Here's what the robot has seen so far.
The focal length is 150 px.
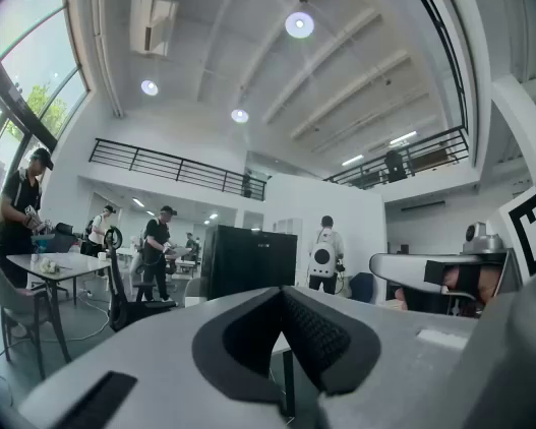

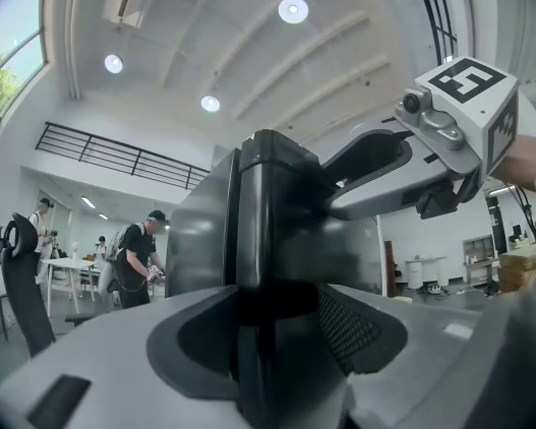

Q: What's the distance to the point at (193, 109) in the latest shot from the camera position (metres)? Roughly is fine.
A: 4.5 m
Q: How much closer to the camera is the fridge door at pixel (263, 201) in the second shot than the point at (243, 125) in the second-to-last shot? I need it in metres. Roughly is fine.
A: 5.6 m
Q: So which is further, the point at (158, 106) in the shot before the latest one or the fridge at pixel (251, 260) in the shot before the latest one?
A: the point at (158, 106) in the shot before the latest one
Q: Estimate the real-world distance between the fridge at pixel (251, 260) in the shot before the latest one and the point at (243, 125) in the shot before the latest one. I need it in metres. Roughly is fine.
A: 6.4 m
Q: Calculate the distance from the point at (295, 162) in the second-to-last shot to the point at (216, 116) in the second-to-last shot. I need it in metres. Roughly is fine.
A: 3.8 m
